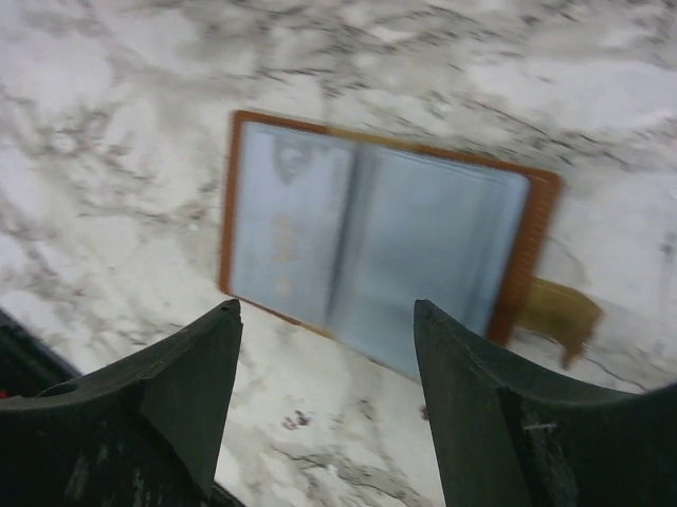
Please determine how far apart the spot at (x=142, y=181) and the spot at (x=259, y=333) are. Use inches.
5.0
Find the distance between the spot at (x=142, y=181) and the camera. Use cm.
27.0
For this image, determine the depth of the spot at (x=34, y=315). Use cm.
38.1
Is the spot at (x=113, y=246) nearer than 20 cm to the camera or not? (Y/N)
N
